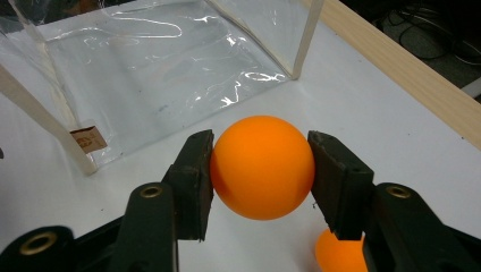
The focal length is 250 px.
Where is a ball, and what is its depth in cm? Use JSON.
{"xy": [262, 166], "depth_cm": 6.8}
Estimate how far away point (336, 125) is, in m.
0.267
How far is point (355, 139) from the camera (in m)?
0.259
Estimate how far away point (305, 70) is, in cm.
30.8
